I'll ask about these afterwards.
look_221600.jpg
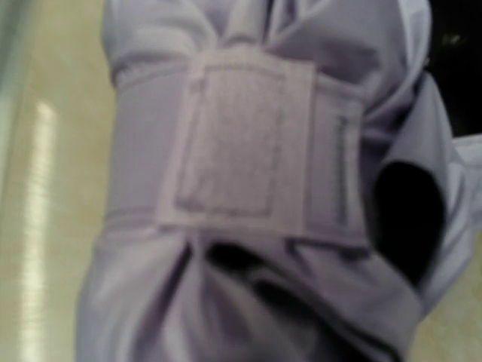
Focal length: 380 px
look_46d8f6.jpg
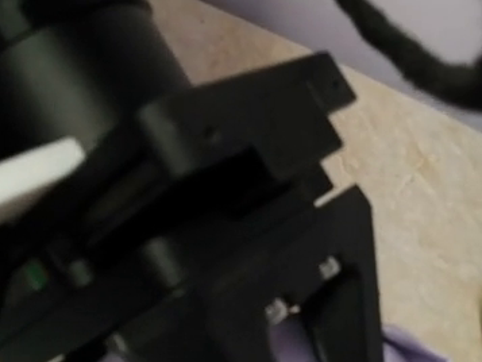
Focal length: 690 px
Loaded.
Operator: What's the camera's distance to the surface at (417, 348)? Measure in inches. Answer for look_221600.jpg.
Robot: 9.1 inches
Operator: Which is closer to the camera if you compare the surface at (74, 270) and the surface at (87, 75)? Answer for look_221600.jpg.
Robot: the surface at (74, 270)
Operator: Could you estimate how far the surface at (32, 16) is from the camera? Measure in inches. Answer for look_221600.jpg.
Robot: 9.6 inches
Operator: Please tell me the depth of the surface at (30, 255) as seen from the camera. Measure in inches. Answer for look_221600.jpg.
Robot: 7.8 inches
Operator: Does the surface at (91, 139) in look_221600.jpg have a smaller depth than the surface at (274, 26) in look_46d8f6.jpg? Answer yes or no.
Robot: yes
